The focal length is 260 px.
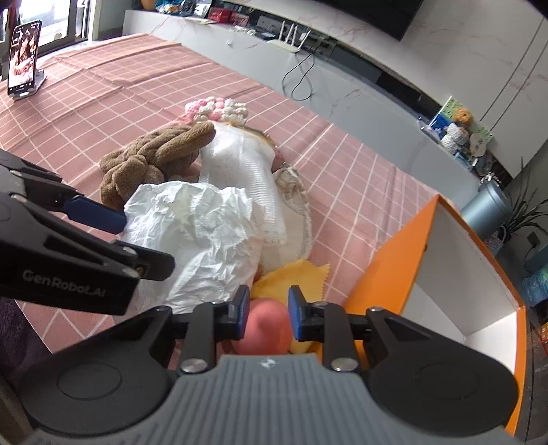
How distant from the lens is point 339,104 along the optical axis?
1.336 metres

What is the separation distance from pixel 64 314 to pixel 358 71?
5.848 feet

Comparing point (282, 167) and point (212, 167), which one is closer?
point (212, 167)

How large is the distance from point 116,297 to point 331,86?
1.538 m

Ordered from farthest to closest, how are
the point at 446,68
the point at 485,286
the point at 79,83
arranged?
the point at 446,68, the point at 79,83, the point at 485,286

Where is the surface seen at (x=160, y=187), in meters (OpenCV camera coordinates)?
(-0.086, -0.034, 0.183)

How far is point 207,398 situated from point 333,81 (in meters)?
1.555

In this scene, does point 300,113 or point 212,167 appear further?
point 300,113

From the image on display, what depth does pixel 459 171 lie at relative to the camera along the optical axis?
1.188 m

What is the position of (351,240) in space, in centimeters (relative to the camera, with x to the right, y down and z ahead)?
(10.8, 1.2, 33.3)

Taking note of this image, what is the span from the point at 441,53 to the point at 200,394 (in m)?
1.765

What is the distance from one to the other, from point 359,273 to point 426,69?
154.6 centimetres

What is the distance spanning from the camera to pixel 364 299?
0.212 m

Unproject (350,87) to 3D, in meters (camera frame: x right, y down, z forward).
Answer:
(0.448, -0.818, 1.238)

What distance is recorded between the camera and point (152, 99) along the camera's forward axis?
38.8 cm

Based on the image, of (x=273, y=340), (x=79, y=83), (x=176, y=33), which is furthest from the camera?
(x=176, y=33)

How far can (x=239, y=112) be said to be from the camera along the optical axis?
35.3cm

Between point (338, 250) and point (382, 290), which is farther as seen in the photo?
point (338, 250)

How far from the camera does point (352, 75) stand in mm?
1339

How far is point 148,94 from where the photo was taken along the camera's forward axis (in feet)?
1.298

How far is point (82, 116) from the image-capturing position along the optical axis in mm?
310

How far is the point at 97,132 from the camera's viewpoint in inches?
11.87

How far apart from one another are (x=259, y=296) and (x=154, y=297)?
0.322ft
